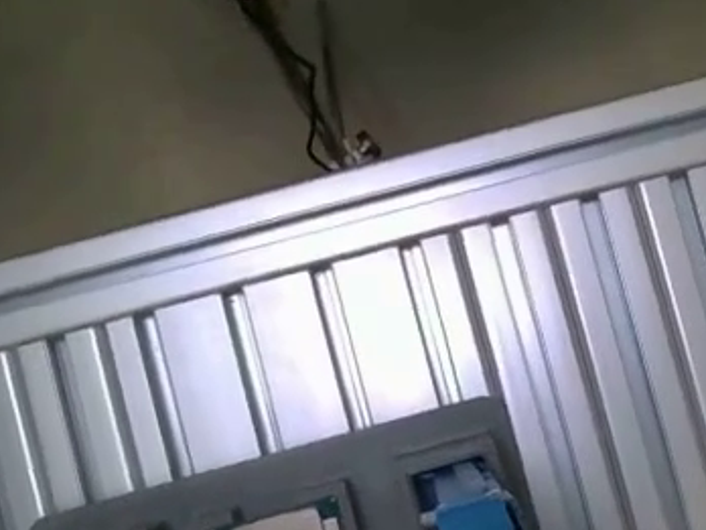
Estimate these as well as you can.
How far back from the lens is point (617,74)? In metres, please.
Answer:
About 1.200 m.
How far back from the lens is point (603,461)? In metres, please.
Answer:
About 0.321 m.
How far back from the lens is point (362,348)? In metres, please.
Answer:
About 0.341 m.
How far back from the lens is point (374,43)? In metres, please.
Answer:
About 1.252 m.
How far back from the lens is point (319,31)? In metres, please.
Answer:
About 1.266 m.
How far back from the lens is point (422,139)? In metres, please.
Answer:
About 1.217 m.
